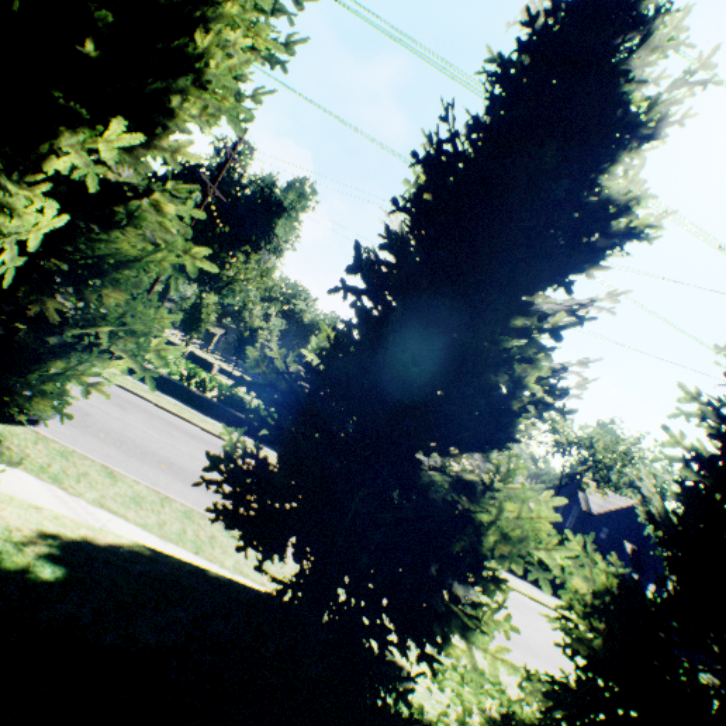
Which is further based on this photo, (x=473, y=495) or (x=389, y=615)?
(x=389, y=615)

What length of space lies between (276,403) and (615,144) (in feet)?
15.5

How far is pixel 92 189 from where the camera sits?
12.8 ft

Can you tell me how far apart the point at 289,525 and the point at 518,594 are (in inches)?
738

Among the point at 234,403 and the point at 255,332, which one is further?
the point at 255,332

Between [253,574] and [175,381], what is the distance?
49.8 ft

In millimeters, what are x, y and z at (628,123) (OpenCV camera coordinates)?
(2923, -2645, 5082)

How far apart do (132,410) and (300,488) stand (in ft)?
43.9

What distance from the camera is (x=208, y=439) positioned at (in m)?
17.0

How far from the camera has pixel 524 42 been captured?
5.41m

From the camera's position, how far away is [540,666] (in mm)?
11977

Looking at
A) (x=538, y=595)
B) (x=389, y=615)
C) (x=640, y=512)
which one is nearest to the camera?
(x=389, y=615)

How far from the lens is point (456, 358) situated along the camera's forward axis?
4.40 meters

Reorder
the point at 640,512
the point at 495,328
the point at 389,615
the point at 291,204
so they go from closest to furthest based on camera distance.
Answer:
the point at 495,328 → the point at 389,615 → the point at 640,512 → the point at 291,204

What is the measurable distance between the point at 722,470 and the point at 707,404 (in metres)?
1.42

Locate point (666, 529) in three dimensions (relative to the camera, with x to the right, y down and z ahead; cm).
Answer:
(446, 246, 676)

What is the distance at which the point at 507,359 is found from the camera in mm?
3944

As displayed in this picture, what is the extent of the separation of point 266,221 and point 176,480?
7310 cm

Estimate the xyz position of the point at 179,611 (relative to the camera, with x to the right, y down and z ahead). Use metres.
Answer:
(-1.73, 2.34, 4.17)

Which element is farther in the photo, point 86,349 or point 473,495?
point 86,349

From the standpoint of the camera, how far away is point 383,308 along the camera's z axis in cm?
484

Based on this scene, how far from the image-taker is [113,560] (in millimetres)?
4483

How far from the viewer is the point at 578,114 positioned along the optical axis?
5005 millimetres
